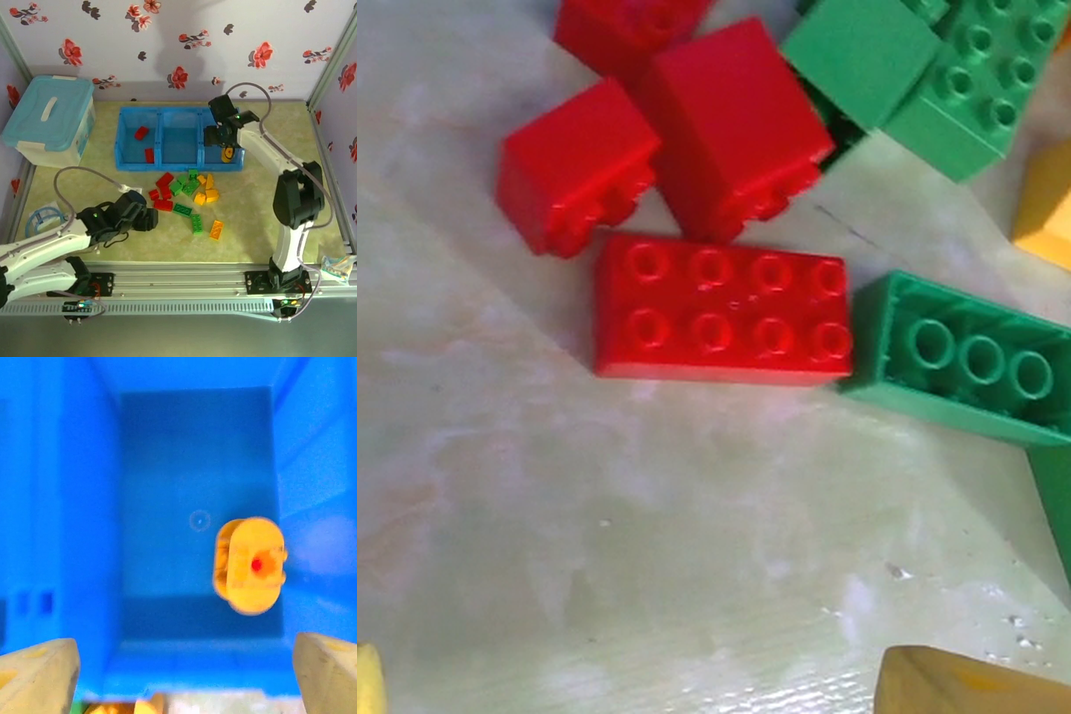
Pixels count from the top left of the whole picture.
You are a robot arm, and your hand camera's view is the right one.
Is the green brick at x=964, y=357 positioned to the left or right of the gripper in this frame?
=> right
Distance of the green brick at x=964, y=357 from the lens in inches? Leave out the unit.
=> 7.2
